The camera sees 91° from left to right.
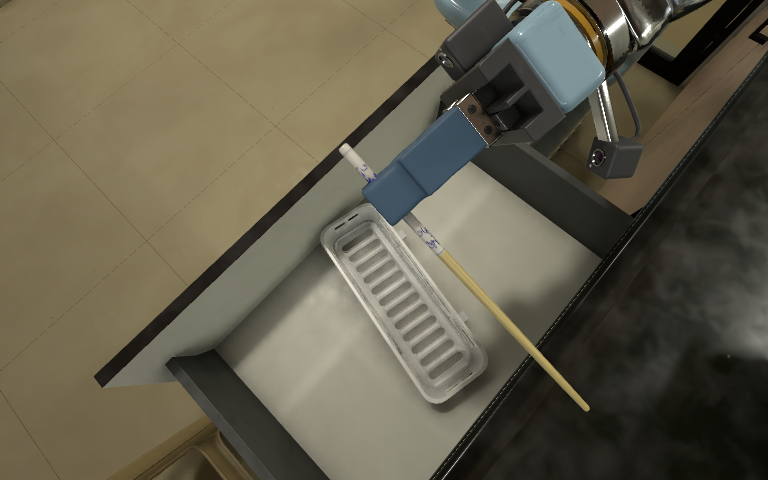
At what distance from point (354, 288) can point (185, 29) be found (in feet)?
5.295

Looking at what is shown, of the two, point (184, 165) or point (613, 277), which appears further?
point (184, 165)

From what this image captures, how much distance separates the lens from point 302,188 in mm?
474

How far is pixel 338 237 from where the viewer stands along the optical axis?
1.994 ft

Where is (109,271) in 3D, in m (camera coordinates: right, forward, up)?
(-0.921, 1.274, -0.106)

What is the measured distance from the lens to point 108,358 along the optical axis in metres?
1.187

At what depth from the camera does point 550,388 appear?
1.179ft

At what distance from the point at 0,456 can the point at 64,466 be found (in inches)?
8.00

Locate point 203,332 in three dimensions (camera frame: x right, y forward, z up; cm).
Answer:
(-24.2, 50.9, -12.4)

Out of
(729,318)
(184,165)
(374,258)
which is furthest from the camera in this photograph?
(184,165)

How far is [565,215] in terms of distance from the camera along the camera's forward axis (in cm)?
58.4

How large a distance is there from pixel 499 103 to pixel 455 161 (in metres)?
0.039

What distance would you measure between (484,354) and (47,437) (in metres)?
1.359

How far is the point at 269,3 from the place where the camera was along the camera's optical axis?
5.271ft

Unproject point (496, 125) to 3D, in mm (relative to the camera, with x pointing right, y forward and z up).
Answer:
(64, 217, 65)

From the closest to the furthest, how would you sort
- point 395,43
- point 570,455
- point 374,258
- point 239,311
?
point 570,455
point 239,311
point 374,258
point 395,43

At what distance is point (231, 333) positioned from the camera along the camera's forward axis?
0.576 metres

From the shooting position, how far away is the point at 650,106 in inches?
53.83

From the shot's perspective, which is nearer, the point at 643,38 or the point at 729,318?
the point at 643,38

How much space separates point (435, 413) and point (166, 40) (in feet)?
5.841

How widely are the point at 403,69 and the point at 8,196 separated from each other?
1.528 meters

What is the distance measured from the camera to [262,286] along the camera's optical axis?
0.556 meters

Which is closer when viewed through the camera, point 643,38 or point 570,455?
point 643,38
